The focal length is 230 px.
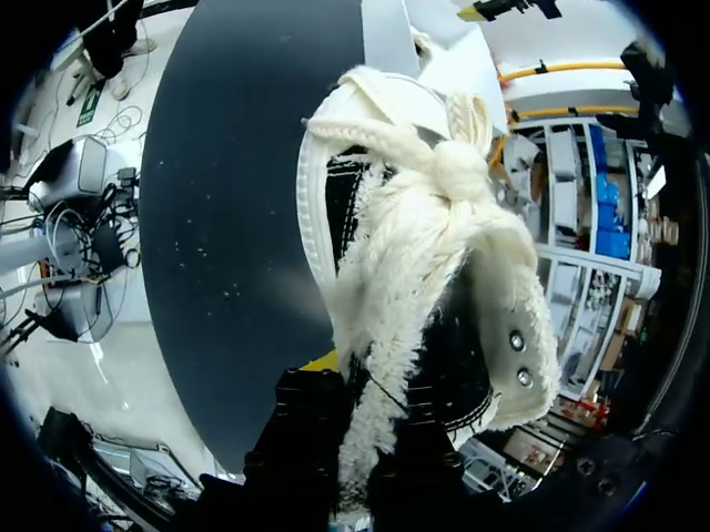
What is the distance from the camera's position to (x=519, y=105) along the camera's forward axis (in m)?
1.374

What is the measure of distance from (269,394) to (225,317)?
0.175 meters

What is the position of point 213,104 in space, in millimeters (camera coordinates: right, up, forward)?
(-218, 242, 245)

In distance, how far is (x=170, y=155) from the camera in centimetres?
23.1

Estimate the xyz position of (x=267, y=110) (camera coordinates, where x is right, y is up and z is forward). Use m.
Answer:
(-0.138, 0.240, 0.290)

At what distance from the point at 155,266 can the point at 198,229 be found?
89 mm

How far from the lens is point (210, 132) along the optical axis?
255mm

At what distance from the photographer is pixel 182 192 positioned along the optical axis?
10.01 inches

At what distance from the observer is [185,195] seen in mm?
258

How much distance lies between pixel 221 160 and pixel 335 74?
256 mm

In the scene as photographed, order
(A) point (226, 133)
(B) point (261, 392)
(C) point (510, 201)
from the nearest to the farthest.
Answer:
(A) point (226, 133) → (B) point (261, 392) → (C) point (510, 201)

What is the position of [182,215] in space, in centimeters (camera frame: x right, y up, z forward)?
(-24.7, 6.8, 26.0)

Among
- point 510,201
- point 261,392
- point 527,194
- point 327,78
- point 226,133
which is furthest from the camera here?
point 527,194

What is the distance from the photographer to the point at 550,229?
149.7 cm

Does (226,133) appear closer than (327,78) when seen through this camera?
Yes

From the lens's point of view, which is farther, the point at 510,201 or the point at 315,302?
the point at 510,201

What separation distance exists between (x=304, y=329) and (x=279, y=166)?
27.0 cm

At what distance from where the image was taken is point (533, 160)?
1.658m

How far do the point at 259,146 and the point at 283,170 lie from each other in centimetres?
5.4

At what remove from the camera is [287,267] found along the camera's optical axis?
1.165 ft

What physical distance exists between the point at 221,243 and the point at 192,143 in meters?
0.161

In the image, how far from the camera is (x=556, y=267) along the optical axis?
4.768 ft

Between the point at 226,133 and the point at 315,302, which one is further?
the point at 315,302
